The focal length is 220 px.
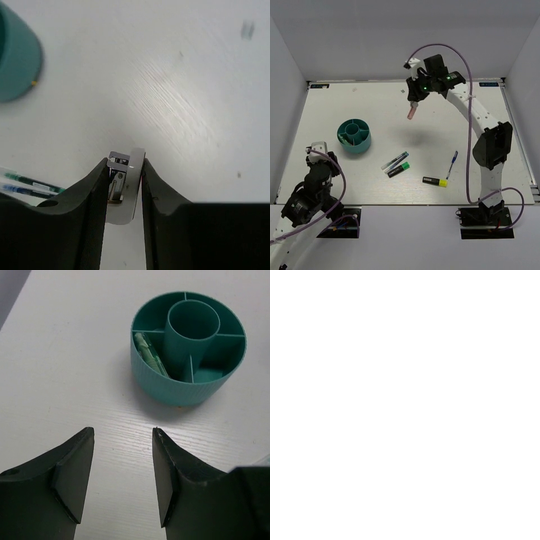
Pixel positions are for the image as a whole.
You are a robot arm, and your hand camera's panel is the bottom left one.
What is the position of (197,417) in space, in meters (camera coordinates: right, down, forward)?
(0.095, 0.020, 0.339)

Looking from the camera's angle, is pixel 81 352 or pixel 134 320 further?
pixel 81 352

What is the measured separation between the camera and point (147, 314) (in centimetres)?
31.7

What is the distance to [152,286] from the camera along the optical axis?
1.456ft

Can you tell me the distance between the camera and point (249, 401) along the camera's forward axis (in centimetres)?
35.3

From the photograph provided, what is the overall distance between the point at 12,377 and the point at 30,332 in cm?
9.4

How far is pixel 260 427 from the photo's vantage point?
33.7cm

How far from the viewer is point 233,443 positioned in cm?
32.5

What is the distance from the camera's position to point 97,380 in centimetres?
35.8

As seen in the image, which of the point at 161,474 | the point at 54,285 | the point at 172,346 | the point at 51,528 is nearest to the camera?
the point at 51,528

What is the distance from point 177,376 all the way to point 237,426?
0.124m

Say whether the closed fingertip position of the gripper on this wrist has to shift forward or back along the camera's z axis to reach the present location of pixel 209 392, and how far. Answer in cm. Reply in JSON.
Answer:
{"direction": "forward", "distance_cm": 13.2}

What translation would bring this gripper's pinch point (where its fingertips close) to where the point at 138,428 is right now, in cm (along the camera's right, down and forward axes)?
(1.5, 1.7, 18.0)

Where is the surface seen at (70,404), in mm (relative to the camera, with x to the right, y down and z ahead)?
(-100, -1, 340)

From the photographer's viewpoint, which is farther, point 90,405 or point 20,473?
point 90,405

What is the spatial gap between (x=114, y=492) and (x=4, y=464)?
0.158 metres

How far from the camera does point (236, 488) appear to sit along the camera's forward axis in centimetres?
3.7

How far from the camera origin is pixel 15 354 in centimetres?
37.2

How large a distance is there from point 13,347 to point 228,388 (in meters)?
0.369

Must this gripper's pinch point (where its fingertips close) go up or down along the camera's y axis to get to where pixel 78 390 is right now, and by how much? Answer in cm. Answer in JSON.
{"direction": "up", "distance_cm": 4.1}

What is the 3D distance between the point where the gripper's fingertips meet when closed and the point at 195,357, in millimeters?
172

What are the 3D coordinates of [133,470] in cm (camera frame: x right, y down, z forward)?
(-0.2, 9.2, 30.6)

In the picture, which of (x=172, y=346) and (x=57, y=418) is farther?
(x=57, y=418)

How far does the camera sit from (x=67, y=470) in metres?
0.091

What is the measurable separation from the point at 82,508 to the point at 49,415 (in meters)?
0.240

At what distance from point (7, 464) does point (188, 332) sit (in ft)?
1.022

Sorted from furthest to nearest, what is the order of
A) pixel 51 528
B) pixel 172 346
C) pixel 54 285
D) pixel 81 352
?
pixel 54 285 > pixel 81 352 > pixel 172 346 > pixel 51 528
